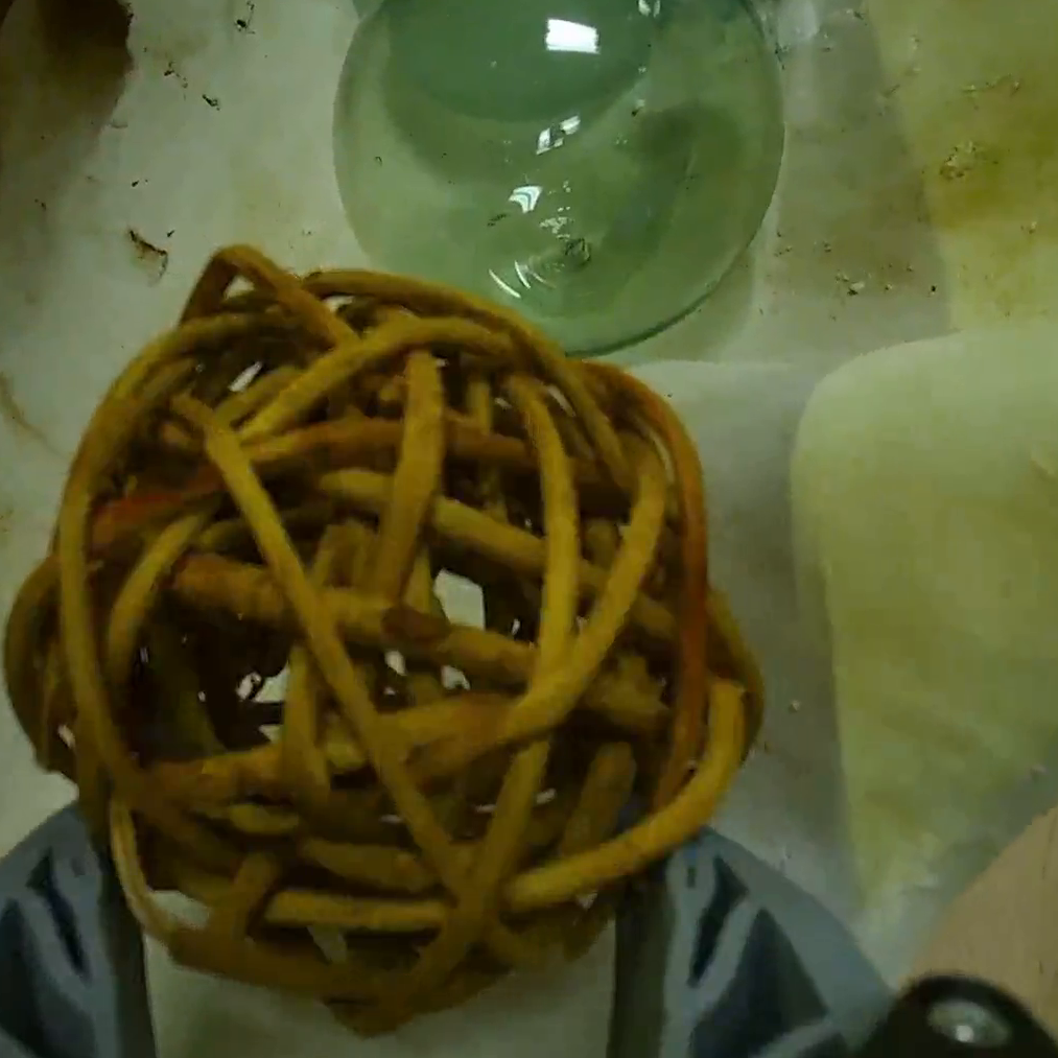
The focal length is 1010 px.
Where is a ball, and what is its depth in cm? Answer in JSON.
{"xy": [386, 642], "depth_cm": 9.0}
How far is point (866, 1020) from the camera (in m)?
0.08
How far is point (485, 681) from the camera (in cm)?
9.3
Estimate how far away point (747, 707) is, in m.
0.11
